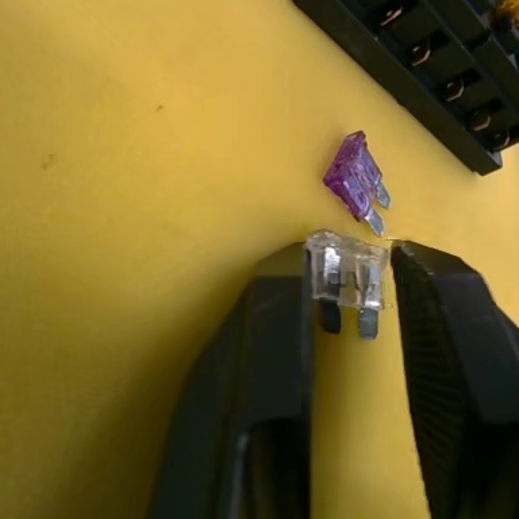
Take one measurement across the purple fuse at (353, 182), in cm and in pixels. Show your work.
Actual size ≈ 2.0 cm
Endpoints: (340, 148), (374, 232)
Apparent size = √((374 - 340)² + (232 - 148)²) = 91 px
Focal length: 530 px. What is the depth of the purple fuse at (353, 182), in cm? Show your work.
Distance from the camera = focal length × actual size / apparent size = 530 × 2.0 / 91 = 11.6 cm
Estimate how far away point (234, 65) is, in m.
0.099
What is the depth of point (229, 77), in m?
0.097
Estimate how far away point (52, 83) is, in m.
0.070
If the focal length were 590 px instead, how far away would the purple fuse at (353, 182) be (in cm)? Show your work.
Distance from the camera = focal length × actual size / apparent size = 590 × 2.0 / 91 = 13.0 cm
